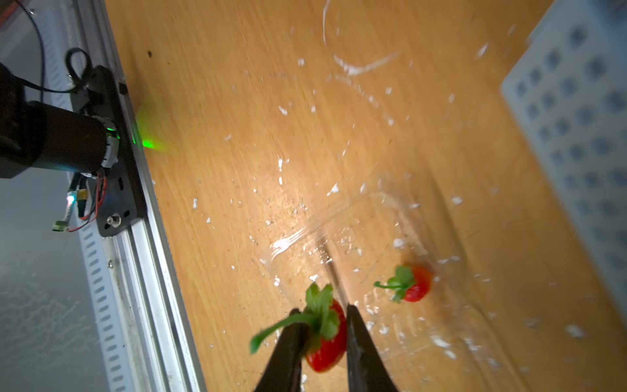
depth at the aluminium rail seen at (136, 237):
27 cm
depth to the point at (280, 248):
22 cm
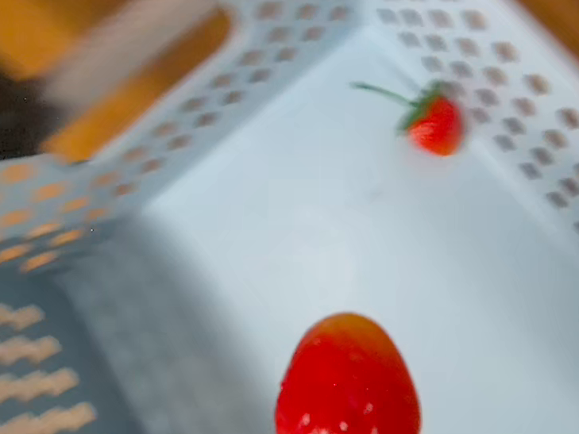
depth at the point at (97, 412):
22 cm
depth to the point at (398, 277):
23 cm
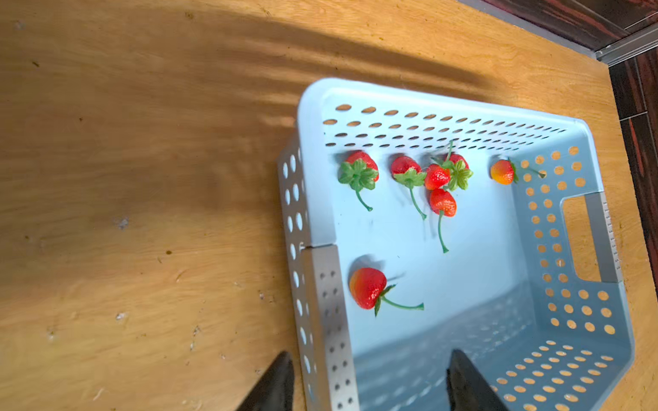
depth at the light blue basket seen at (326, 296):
11 cm
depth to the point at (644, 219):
54 cm
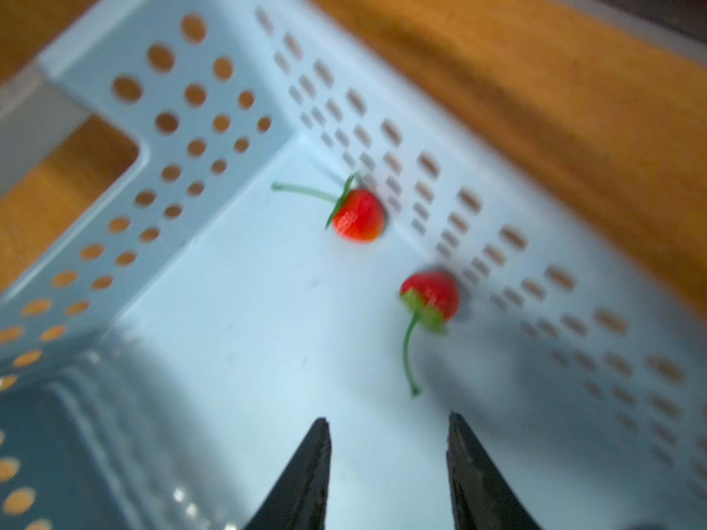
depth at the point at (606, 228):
14 cm
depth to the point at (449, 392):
13 cm
